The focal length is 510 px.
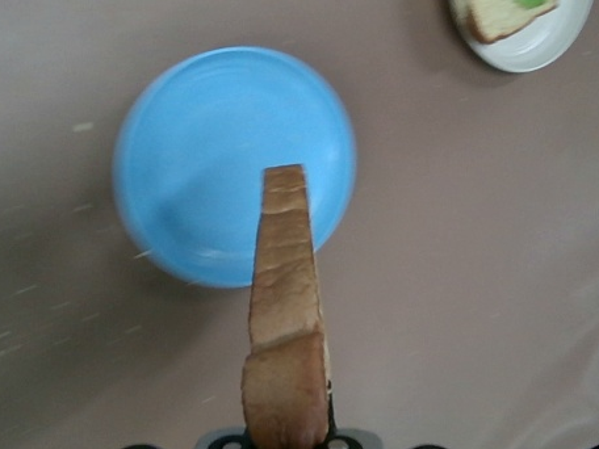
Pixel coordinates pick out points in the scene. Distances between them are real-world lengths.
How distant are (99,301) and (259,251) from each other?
1.028 feet

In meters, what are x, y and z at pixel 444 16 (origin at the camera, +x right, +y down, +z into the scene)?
(0.144, -0.207, 0.493)

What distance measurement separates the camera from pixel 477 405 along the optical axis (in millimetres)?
667

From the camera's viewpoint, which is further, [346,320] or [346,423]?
[346,423]

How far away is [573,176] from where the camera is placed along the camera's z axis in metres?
0.631

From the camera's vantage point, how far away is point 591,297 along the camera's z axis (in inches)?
28.04

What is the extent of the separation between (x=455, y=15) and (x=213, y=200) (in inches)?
11.35

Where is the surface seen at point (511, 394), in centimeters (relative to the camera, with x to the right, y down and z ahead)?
(29.4, 23.6, 69.1)

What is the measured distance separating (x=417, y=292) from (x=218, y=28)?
34.6 cm

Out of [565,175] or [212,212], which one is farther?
[565,175]

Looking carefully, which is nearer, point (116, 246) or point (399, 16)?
point (116, 246)

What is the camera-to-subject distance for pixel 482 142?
554mm

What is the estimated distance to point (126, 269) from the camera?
0.431 m

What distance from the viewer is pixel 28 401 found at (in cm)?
42.6

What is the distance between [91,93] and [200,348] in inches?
9.45

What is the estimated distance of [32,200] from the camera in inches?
15.26

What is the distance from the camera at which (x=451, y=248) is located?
0.575m

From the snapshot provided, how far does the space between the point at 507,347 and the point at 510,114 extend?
307 mm

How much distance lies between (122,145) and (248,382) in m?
0.326

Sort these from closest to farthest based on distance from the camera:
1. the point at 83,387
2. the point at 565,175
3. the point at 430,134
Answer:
1. the point at 83,387
2. the point at 430,134
3. the point at 565,175

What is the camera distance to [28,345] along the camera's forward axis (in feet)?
1.359

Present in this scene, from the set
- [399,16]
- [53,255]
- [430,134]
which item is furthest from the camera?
[430,134]

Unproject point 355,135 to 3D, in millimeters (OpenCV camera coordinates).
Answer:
(54, -85, 486)
